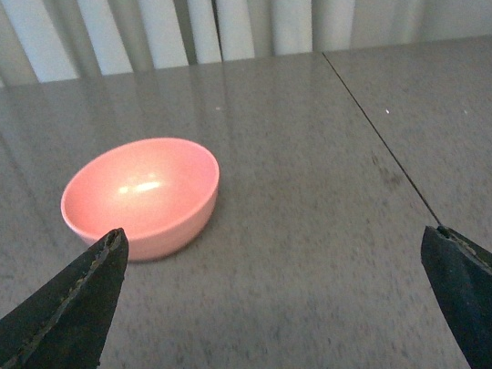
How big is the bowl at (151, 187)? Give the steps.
Actual size ≈ 12.8 cm
Edges: (62, 199), (215, 199)
Apparent size = 215 - 62 = 153 px
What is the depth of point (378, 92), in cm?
52.1
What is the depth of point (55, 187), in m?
0.407
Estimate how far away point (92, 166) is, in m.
0.341
